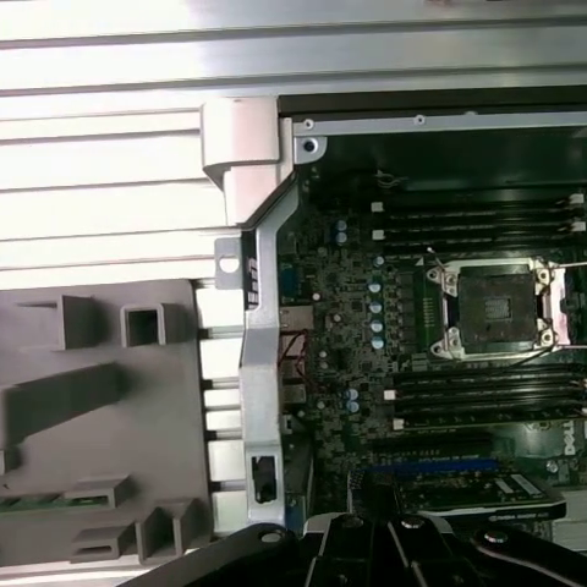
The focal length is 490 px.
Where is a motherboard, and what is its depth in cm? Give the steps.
Position in the image: (482, 360)
Edges: (482, 518), (489, 191)
Size in the image = √((489 − 482)² + (518 − 191)²) = 327 px
Real size ≈ 22.7 cm
Distance = focal length × real size ÷ size in the image = 490 × 22.7 ÷ 327 = 34.0 cm
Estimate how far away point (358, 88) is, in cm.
38.4
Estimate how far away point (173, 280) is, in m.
0.375
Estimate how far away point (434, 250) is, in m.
0.363
